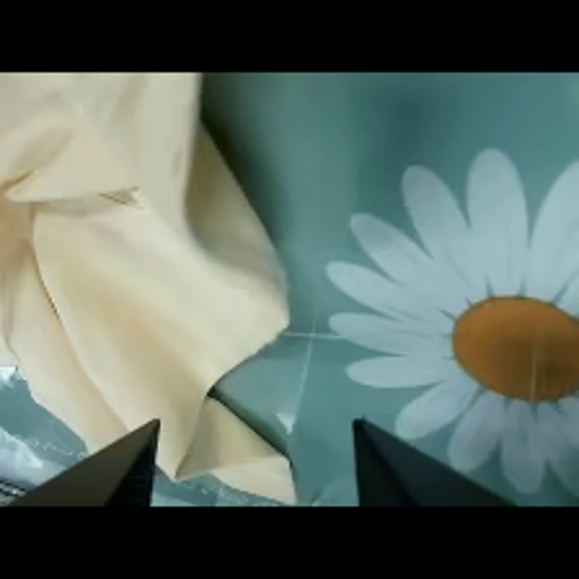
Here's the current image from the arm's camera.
(1) Order the surface at (52, 448) and the surface at (435, 482) by distance to the camera: which is closest?
Solution: The surface at (435, 482).
(2) Of the surface at (557, 355) and the surface at (112, 254), which is a longer way from the camera?
Solution: The surface at (112, 254).
(3) Estimate the depth separation of the surface at (89, 383) relative to the surface at (293, 208).
Solution: 10.1 cm.
(4) Need depth of the surface at (262, 399) from the camera.
Solution: 25.7 cm.
(5) What's the straight distance from the surface at (262, 399) over to the surface at (52, 448)?
Solution: 21.0 cm.
